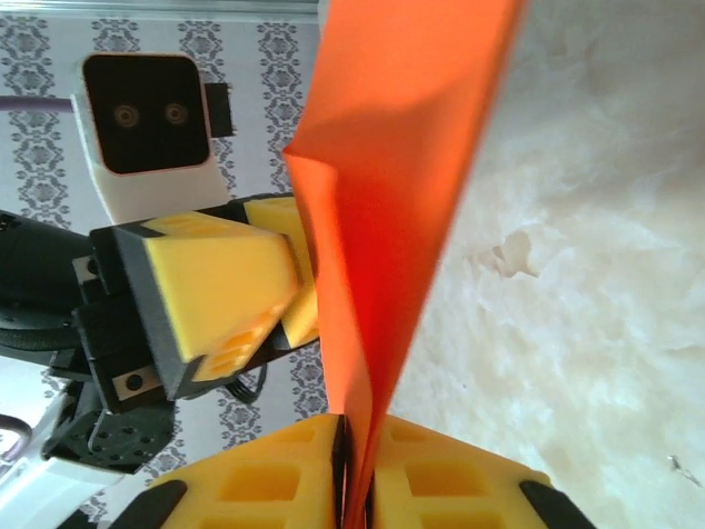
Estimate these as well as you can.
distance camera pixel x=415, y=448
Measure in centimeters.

Close to 7.3 cm.

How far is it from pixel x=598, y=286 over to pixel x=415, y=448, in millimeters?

161 mm

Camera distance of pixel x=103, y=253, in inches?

It's about 6.0 in away.

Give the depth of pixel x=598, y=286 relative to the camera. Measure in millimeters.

Somewhere near 196 mm.

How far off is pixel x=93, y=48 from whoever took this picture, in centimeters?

I'd say 71.8 cm.

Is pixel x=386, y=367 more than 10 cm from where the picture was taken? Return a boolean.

false

